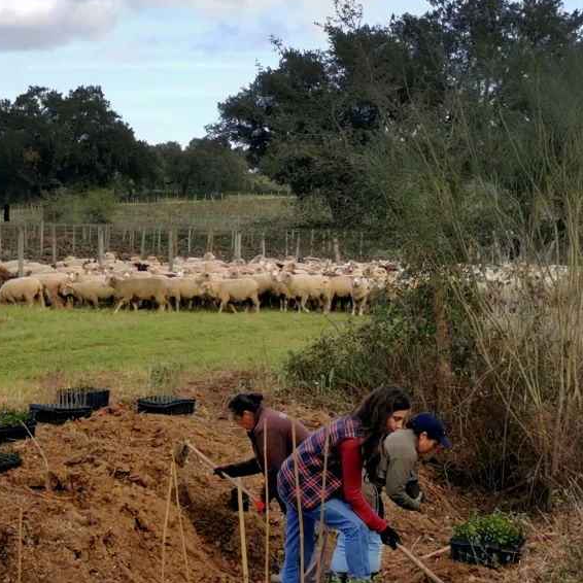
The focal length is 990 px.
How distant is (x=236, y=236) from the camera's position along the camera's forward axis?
37.6 metres

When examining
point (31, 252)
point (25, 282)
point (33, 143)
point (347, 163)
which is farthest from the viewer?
point (33, 143)

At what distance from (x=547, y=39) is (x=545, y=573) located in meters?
13.1

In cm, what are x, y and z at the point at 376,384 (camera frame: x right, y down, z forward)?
(100, 110, 1168)

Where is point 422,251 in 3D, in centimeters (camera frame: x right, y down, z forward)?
(137, -41, 1027)

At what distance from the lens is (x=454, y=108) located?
10.8 m

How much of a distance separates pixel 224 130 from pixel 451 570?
20179mm

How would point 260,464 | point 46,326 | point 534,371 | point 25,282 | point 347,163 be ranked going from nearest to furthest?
point 260,464 → point 534,371 → point 347,163 → point 46,326 → point 25,282

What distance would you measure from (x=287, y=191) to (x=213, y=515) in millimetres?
53077

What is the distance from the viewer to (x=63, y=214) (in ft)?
176

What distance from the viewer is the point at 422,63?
1480 centimetres

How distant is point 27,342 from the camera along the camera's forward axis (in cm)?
1773

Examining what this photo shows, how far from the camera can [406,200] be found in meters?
10.3

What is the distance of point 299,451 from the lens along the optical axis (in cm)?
627

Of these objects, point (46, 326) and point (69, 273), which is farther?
point (69, 273)

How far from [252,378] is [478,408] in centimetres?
349

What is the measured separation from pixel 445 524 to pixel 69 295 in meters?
18.3

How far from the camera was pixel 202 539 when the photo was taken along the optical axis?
26.8 ft

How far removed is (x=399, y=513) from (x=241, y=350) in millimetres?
8489

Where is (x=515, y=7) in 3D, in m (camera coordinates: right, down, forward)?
(4.44, -5.63, 19.41)

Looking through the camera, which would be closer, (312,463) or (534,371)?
(312,463)

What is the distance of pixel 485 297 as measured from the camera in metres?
9.98

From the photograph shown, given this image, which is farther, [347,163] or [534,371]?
[347,163]
